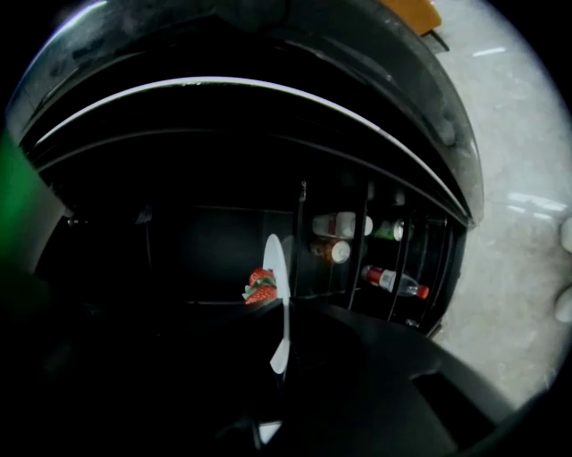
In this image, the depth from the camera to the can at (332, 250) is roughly 12 in.
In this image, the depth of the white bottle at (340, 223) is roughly 11 in.
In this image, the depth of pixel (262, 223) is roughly 13 in.
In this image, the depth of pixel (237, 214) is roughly 13 in.
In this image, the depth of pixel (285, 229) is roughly 14 in.
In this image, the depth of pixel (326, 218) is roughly 12 in.
